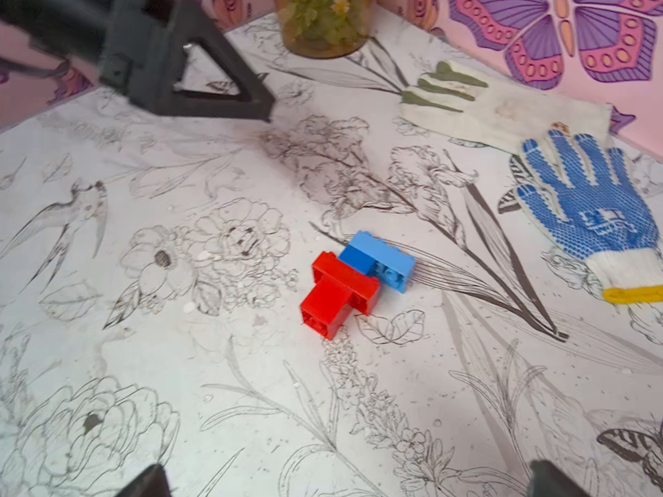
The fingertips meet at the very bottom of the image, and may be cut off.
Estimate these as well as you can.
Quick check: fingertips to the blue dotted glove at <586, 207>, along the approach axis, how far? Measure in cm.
33.6 centimetres
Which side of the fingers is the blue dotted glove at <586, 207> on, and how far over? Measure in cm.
26.2 centimetres right
